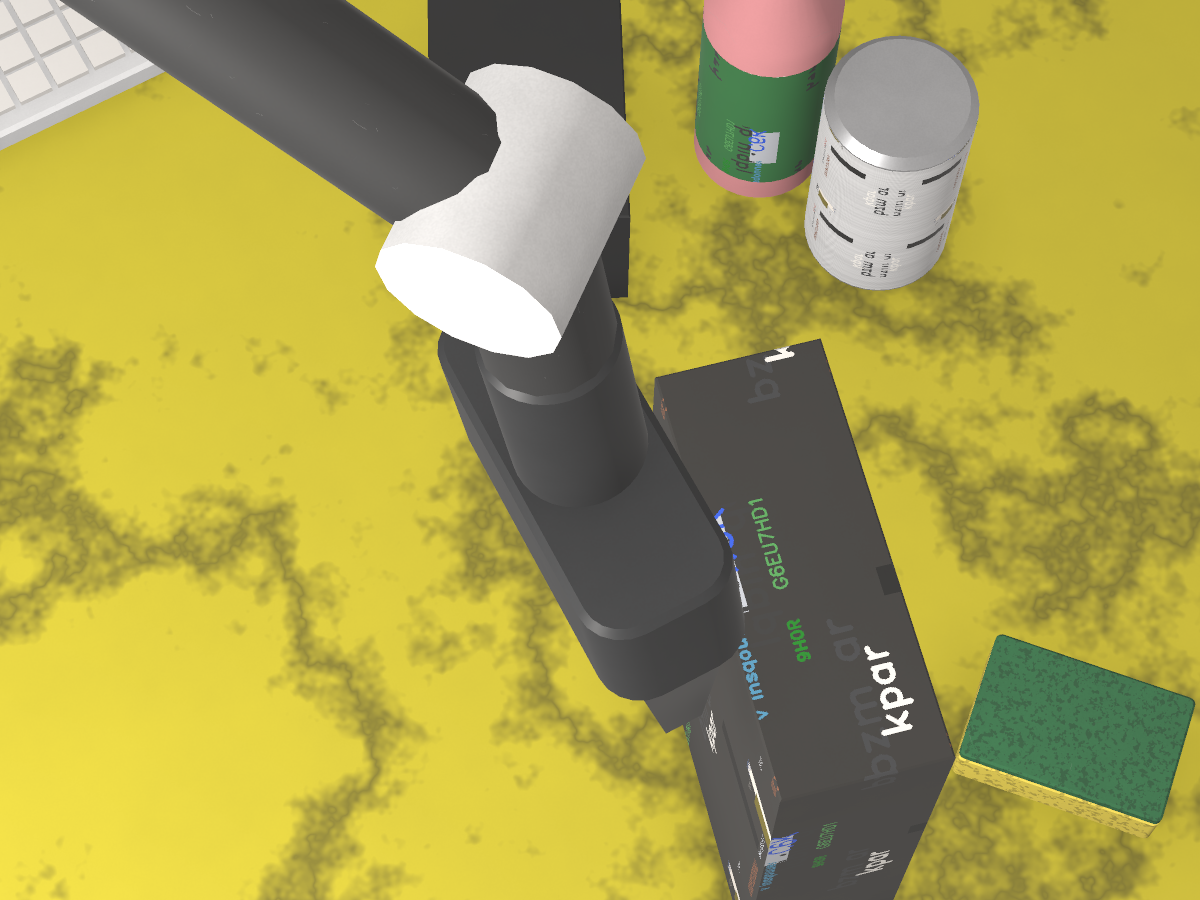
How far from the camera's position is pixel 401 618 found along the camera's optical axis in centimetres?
119.5

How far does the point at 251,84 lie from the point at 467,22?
0.546m

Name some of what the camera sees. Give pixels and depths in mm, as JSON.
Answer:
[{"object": "sponge", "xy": [1074, 736], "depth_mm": 1145}]

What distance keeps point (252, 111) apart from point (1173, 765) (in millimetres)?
596

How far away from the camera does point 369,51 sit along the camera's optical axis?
27.21 inches

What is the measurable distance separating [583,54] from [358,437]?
19.9 cm

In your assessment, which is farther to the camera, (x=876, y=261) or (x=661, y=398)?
(x=876, y=261)

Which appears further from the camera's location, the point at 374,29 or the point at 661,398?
the point at 661,398

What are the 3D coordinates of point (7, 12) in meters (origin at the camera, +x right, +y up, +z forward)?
(-0.281, 0.207, 1.294)

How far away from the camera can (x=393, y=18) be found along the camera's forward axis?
1.314 metres

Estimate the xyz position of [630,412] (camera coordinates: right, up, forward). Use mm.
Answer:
(9, 11, 820)

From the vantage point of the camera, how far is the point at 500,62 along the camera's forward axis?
47.72 inches

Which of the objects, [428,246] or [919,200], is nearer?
[428,246]

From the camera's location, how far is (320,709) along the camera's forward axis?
1179 millimetres

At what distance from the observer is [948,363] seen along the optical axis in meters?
1.244

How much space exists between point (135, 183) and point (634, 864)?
1.309ft

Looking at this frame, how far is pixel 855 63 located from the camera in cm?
116.4

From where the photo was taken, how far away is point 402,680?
3.886ft
